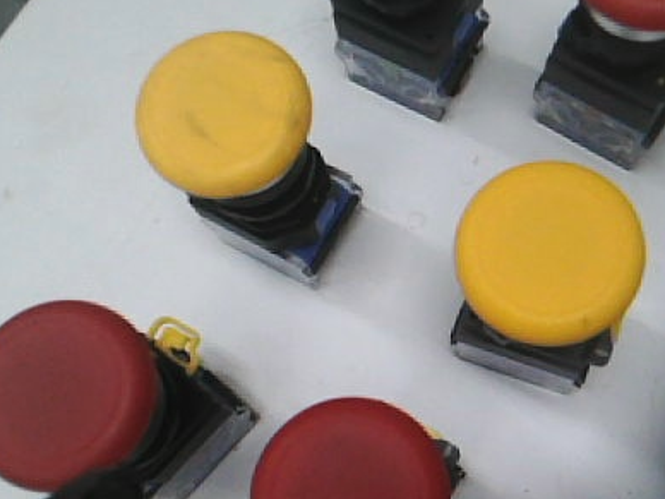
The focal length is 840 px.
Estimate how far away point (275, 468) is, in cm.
16.1
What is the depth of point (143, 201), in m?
0.26
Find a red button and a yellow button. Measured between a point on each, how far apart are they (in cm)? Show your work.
Red button: at (352, 480), depth ≈ 15.9 cm
Yellow button: at (223, 103), depth ≈ 17.9 cm
Gap across the image ≈ 8.2 cm
Depth gap = 17.9 - 15.9 = 2.0 cm
Straight-line distance = √(gap across the image² + depth gap²) = √(8.2² + 2.0²) = 8.4 cm
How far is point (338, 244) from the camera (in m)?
0.25
